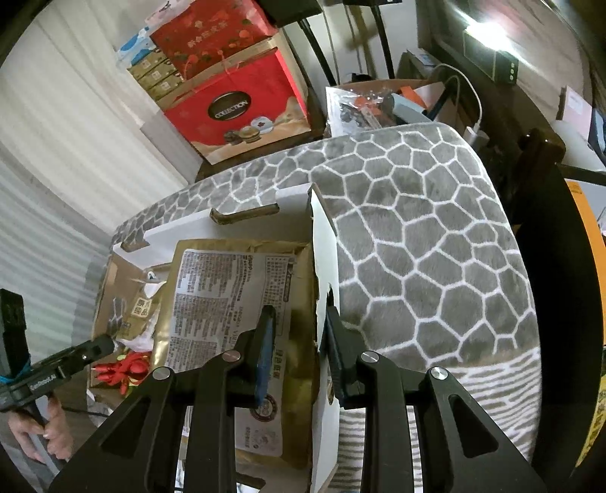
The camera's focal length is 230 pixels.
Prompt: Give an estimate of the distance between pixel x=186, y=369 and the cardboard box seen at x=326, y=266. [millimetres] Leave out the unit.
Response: 102

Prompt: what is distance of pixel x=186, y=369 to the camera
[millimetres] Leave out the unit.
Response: 111

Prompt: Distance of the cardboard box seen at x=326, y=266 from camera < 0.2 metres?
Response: yes

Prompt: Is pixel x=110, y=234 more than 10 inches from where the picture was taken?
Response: yes

